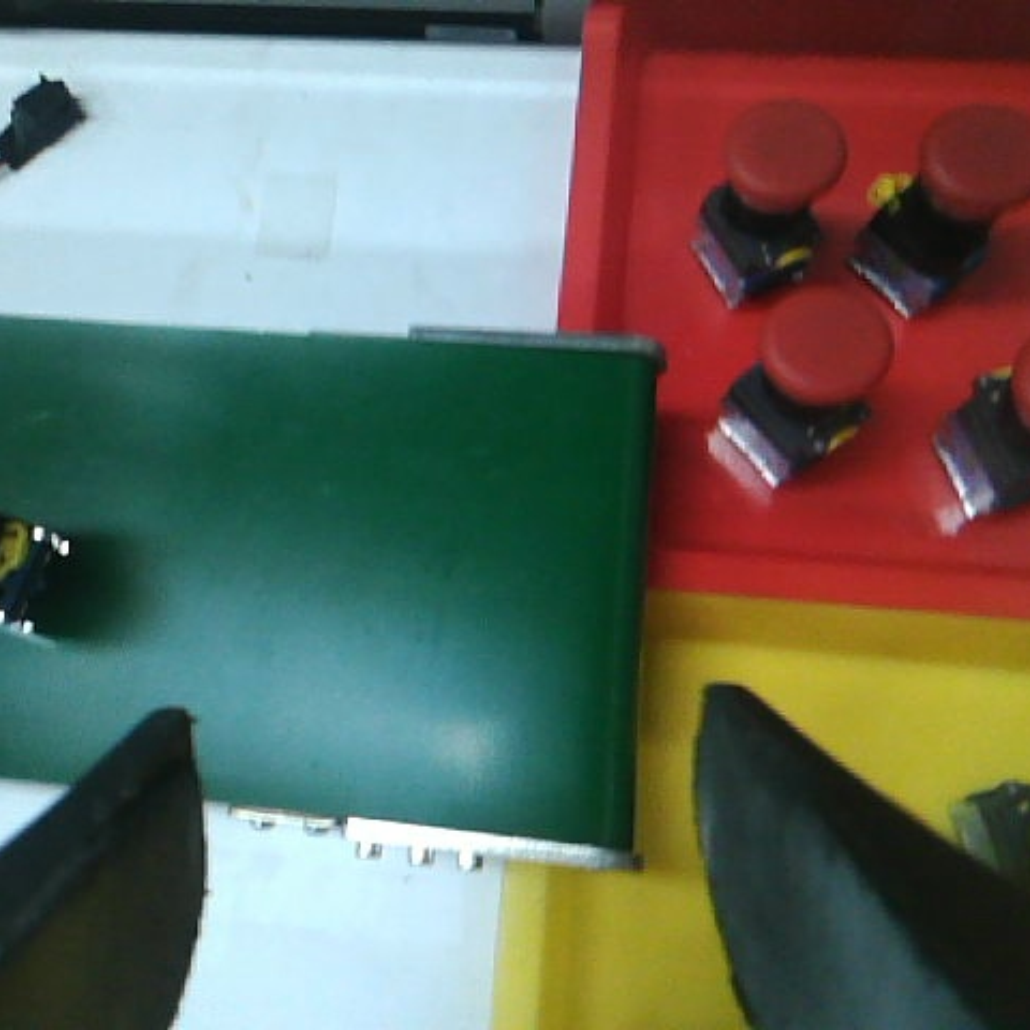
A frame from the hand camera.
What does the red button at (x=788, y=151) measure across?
3.6 cm

